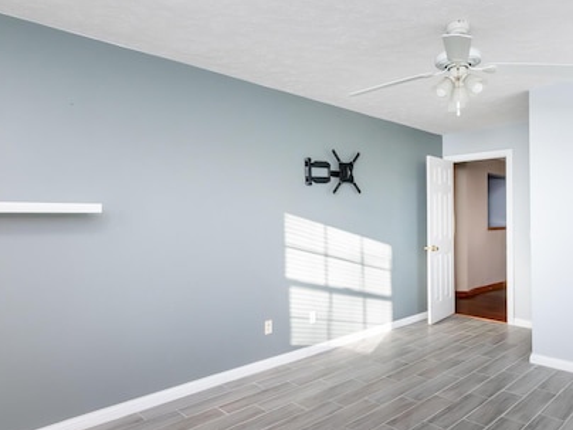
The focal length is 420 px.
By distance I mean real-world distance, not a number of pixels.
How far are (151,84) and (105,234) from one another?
3.75ft

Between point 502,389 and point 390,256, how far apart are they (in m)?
2.11

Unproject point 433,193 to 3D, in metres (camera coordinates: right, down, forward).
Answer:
(1.91, -0.28, 5.27)

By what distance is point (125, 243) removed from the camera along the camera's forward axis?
3085mm

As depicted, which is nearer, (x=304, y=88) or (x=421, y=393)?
(x=421, y=393)

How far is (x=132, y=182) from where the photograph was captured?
10.2 ft

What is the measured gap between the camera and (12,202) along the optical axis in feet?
8.68

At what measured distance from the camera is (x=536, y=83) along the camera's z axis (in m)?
3.48

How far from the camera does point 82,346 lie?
9.46 feet

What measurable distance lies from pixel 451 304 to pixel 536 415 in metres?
2.90

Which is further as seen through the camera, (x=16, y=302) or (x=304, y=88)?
(x=304, y=88)

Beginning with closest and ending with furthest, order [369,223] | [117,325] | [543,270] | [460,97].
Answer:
[460,97] < [117,325] < [543,270] < [369,223]

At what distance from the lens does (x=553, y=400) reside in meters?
2.95

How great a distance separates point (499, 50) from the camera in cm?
285

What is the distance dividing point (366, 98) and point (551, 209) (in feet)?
6.61

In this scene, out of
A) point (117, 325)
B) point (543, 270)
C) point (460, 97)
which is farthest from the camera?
point (543, 270)

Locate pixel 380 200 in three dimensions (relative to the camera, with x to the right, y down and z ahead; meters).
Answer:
(1.15, -0.17, 4.96)

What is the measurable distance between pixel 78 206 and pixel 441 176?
14.3 ft

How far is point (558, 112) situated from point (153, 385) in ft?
13.2

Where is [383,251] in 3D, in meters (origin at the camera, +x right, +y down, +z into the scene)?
(1.18, 0.44, 4.97)

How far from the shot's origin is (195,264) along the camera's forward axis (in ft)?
11.2

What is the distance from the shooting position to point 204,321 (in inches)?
135

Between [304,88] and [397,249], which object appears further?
[397,249]
